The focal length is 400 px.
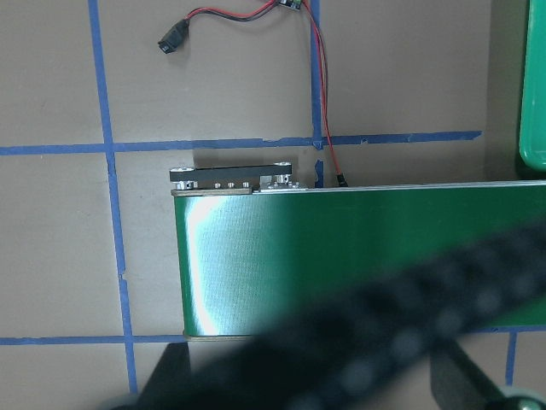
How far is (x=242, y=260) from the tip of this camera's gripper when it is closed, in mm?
250

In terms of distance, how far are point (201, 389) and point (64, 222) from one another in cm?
40.9

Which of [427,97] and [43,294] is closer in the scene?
[427,97]

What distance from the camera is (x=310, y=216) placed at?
396 mm

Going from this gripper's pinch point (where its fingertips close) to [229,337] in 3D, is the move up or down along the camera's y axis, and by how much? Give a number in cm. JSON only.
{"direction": "down", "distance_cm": 8.2}

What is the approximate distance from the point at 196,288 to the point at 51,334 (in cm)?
23.3

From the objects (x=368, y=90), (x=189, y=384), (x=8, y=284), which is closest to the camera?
(x=189, y=384)

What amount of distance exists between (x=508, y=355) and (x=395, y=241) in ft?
0.822

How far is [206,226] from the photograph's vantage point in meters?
0.399

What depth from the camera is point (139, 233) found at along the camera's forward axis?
0.475 meters

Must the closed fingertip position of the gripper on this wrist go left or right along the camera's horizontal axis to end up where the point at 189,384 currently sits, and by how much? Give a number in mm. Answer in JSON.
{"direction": "left", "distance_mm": 42}

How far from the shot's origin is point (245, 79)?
44.1cm

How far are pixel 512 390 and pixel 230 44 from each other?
0.550m

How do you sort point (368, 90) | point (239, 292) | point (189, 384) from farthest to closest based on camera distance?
1. point (368, 90)
2. point (239, 292)
3. point (189, 384)

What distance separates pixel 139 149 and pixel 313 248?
0.755 ft

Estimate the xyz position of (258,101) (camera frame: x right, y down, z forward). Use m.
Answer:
(-0.019, -0.119, 0.445)

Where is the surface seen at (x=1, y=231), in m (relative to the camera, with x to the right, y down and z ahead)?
(-0.331, 0.029, 0.475)

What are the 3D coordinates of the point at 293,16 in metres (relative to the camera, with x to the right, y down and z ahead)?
(0.019, -0.206, 0.429)

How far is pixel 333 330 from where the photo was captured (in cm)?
16.9

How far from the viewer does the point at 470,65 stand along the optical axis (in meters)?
0.436

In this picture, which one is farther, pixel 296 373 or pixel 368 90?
pixel 368 90

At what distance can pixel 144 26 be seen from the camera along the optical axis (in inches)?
17.00

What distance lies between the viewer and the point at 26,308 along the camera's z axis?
0.494m

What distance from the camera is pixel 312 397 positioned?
142 mm

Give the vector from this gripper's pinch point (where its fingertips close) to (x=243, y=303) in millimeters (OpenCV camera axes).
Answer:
(-46, 44, 254)

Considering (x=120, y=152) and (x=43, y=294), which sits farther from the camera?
(x=43, y=294)

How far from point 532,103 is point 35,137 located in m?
0.554
